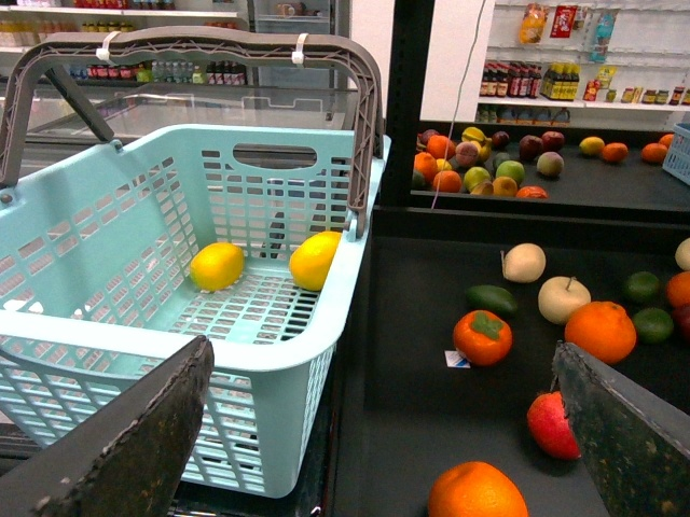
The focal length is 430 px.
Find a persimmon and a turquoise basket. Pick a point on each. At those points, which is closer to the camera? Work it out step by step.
Persimmon: at (480, 336), depth ≈ 64.6 cm
Turquoise basket: at (276, 329), depth ≈ 49.2 cm
Comparison: 49.2 < 64.6
Closer: turquoise basket
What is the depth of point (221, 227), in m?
0.578
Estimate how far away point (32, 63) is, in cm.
32.3
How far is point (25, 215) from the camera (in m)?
0.335
